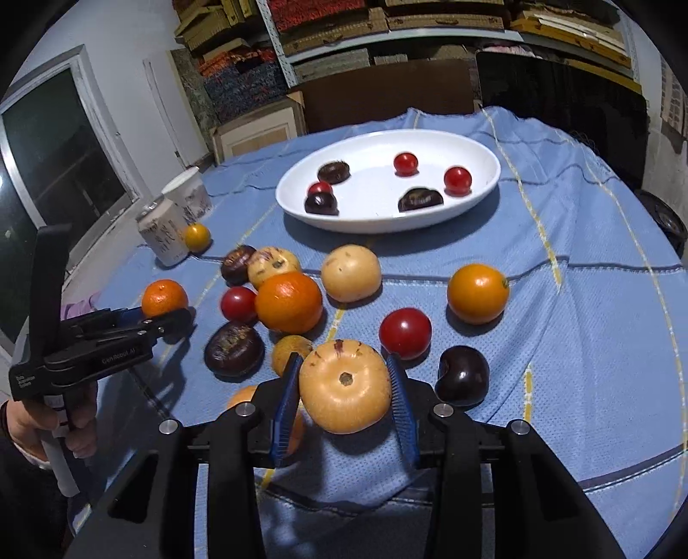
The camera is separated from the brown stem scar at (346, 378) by 10.2 cm.
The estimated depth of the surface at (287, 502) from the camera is 11.0 cm.
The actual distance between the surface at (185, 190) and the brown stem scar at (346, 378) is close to 39.2 cm.
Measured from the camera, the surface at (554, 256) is 14.7 cm away.
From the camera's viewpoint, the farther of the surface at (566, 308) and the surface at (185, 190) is the surface at (185, 190).
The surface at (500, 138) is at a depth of 34.0 cm.
